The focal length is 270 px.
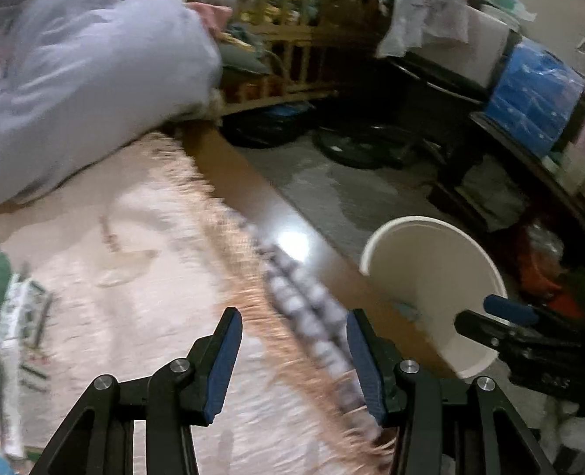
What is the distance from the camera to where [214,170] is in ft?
1.006

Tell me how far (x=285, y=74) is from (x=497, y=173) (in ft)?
2.856

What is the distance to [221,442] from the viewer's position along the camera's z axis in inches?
5.18

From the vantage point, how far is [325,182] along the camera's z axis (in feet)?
3.301

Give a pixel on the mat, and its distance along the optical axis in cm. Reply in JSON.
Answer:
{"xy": [144, 298], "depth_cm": 19.6}

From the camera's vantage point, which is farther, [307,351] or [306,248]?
[306,248]

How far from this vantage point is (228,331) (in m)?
0.101

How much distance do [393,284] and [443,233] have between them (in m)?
0.162

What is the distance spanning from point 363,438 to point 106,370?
0.654 feet

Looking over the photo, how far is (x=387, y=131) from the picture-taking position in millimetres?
1203

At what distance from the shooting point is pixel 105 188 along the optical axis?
258 millimetres

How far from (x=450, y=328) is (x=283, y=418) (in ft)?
1.433

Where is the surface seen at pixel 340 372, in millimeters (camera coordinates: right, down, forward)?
(32, 90, 162)

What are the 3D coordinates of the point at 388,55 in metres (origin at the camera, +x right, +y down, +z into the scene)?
(0.339, -0.657, 0.759)

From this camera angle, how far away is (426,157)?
1.219 metres

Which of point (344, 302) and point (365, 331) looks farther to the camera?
point (344, 302)

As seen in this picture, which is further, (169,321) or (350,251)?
(350,251)

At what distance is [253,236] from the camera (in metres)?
0.222
